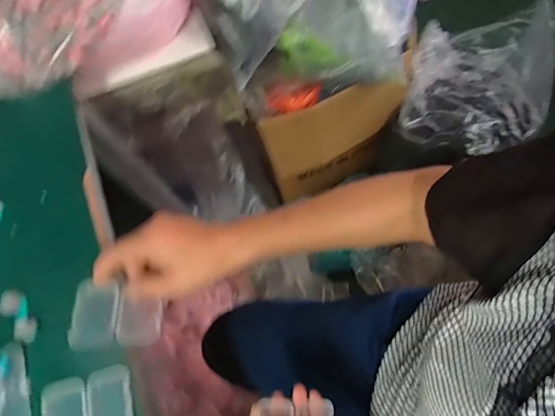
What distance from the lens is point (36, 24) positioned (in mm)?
547

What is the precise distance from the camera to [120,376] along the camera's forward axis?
1.321 feet

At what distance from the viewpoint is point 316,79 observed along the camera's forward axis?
85.5cm

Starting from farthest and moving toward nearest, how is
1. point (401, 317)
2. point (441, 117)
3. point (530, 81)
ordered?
1. point (530, 81)
2. point (441, 117)
3. point (401, 317)

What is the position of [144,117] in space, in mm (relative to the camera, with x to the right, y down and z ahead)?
(-202, -142, 717)

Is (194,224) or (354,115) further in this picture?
(354,115)

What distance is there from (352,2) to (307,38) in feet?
0.340

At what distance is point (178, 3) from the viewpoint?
2.009 ft

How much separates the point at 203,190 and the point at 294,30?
0.453m

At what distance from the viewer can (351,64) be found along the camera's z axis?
82.5 cm

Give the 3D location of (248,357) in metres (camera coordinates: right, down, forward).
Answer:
(-0.035, 0.201, 0.569)

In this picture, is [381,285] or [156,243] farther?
[381,285]

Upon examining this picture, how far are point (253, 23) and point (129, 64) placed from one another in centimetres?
18.8

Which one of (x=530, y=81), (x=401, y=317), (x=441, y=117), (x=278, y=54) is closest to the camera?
(x=401, y=317)

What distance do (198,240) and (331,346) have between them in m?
0.250

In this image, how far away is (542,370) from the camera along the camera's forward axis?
0.683 feet

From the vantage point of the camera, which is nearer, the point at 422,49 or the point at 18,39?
the point at 18,39

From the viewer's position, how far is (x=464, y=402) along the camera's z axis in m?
0.283

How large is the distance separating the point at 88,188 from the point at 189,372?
2.022 feet

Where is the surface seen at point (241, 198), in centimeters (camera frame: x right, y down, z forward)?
(-7.3, -2.0, 98.2)

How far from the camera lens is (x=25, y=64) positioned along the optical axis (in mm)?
538

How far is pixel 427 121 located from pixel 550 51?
14.70 inches

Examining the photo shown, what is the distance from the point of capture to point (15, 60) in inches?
21.10
